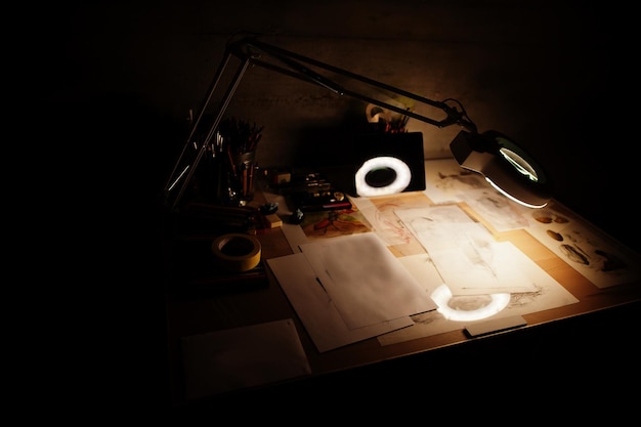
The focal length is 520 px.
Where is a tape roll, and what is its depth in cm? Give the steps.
Position in the image: (237, 252)
Endpoints: (212, 250), (260, 254)
Apparent span = √((260 - 212)² + (254 - 250)²) = 48 px
True span ≈ 10.2 cm
Depth = focal length · true span / apparent span = 520 · 10.2 / 48 = 110.5 cm
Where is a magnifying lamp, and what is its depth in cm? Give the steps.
Position in the image: (312, 71)
Endpoints: (208, 92), (540, 166)
Apparent span = √((540 - 208)² + (166 - 92)²) = 340 px
True span ≈ 68.9 cm
Depth = focal length · true span / apparent span = 520 · 68.9 / 340 = 105.4 cm
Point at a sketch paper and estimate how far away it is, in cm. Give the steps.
Position in the image: (476, 302)
Endpoints: (378, 337), (566, 290)
Apparent span = √((566 - 378)² + (337 - 290)²) = 194 px
True span ≈ 41.1 cm
Depth = focal length · true span / apparent span = 520 · 41.1 / 194 = 110.2 cm
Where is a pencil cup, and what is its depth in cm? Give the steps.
Position in the image: (242, 178)
Endpoints: (237, 205), (248, 152)
Apparent span = √((248 - 237)² + (205 - 152)²) = 54 px
True span ≈ 13.8 cm
Depth = focal length · true span / apparent span = 520 · 13.8 / 54 = 132.9 cm
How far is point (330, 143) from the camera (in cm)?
158.7
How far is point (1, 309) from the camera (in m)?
1.40
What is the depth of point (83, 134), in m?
1.31
